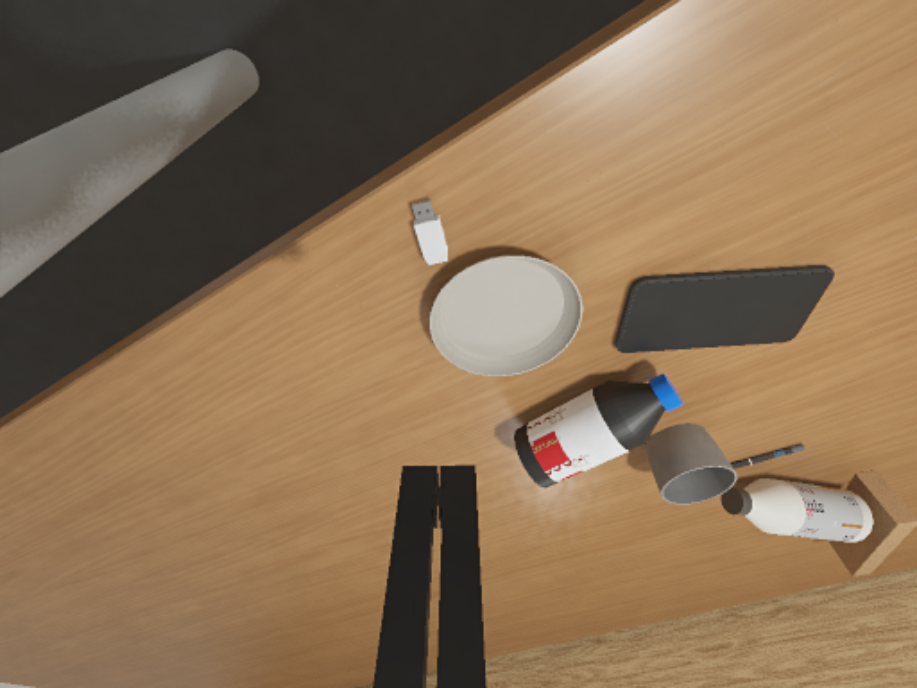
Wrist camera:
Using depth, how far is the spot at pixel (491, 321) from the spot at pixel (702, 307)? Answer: 16.3 centimetres
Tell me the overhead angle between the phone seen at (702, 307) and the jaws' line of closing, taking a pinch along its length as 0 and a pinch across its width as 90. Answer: 1 deg
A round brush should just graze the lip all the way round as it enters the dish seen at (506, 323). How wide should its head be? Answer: 11.0 centimetres
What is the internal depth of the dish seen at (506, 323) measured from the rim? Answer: 1.3 centimetres
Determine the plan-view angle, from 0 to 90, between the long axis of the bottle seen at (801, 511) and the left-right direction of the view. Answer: 17 deg
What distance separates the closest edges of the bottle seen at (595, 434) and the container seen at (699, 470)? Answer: 6.4 centimetres
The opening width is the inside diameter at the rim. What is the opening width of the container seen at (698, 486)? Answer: 6.8 centimetres
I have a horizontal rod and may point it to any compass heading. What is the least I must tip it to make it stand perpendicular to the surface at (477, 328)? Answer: 90 deg
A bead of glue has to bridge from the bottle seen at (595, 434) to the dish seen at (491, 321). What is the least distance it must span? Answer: 5.7 centimetres
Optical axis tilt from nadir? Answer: 42 deg
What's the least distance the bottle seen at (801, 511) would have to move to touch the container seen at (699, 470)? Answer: 7.0 centimetres
